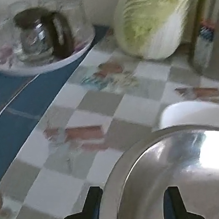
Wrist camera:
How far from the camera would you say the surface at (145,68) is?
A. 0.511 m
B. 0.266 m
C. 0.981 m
A
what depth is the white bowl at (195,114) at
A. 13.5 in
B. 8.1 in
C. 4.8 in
A
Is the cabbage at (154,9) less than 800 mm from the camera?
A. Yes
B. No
A
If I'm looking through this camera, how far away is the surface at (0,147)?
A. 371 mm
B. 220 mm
A
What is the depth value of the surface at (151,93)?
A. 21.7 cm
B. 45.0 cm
B
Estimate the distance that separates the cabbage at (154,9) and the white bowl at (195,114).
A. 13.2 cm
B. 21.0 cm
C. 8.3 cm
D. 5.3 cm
B
